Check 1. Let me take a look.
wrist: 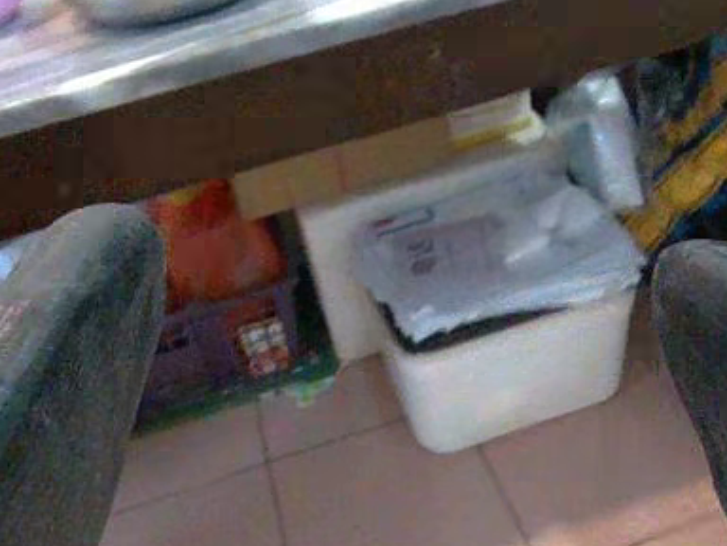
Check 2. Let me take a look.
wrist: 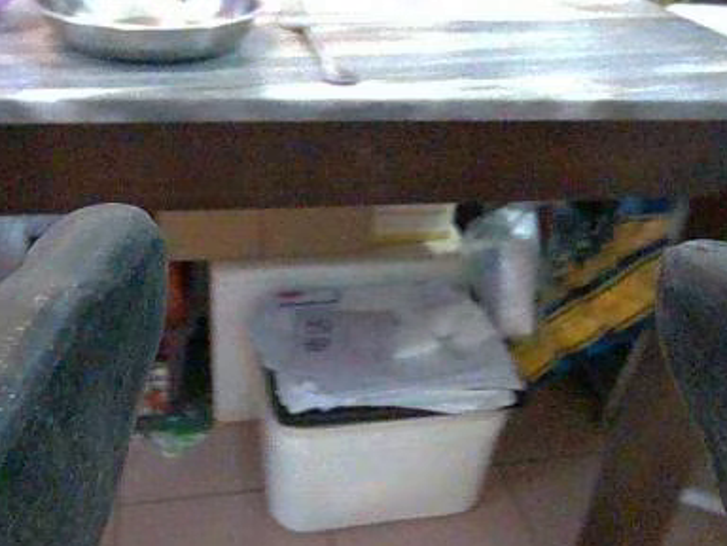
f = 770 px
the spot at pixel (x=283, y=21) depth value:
60 cm
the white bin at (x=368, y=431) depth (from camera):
96 cm
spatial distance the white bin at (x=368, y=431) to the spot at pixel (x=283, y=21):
53 cm
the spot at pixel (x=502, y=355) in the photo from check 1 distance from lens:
94 cm
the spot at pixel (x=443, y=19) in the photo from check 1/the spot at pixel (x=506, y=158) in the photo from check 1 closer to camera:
the spot at pixel (x=443, y=19) in the photo from check 1
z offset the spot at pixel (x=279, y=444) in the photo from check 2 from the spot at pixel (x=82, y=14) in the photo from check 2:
41 cm
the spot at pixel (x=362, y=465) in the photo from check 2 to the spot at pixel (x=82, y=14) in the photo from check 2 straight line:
66 cm
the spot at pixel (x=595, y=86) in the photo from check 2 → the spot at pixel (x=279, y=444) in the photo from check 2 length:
60 cm
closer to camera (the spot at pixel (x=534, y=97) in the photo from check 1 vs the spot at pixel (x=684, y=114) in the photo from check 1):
the spot at pixel (x=684, y=114) in the photo from check 1
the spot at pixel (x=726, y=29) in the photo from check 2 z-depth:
77 cm
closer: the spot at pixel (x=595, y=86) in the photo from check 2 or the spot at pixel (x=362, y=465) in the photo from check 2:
the spot at pixel (x=595, y=86) in the photo from check 2
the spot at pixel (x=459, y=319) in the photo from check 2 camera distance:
102 cm
